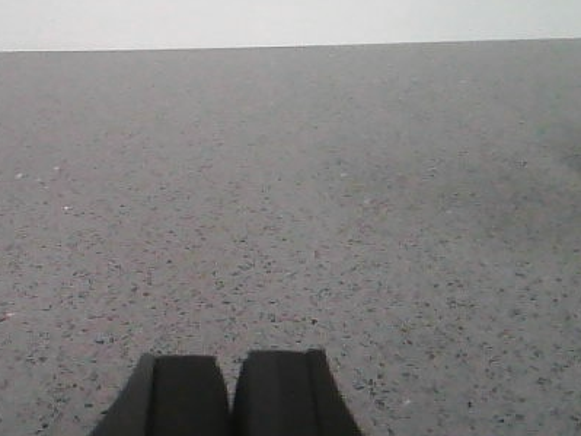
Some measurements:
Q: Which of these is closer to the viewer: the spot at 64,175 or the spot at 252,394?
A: the spot at 252,394
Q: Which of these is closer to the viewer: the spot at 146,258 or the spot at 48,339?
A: the spot at 48,339
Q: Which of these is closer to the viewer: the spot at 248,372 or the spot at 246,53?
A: the spot at 248,372
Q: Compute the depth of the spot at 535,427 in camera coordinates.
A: 247 mm
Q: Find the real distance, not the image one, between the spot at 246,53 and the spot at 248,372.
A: 563 mm
